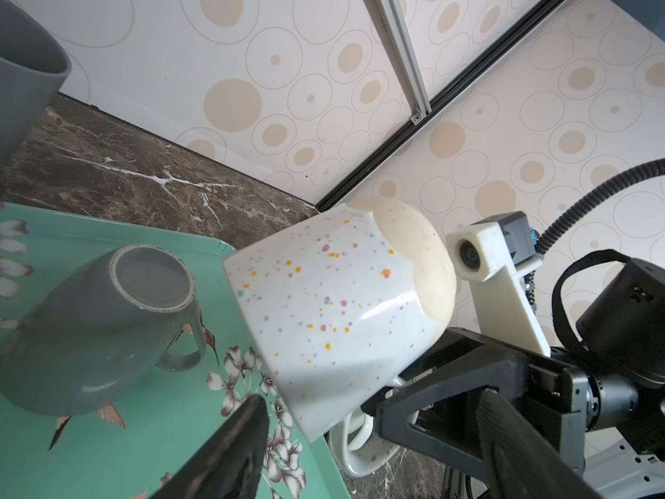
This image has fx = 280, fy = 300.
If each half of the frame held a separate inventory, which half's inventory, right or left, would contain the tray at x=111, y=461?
Left.
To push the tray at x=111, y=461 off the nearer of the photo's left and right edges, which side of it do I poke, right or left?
Right.
